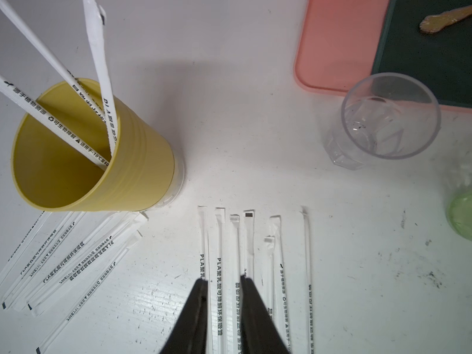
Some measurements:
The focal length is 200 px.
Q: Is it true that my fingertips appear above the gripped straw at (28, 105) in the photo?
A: no
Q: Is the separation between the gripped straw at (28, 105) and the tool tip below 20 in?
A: yes
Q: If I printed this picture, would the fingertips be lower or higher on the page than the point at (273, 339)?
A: higher
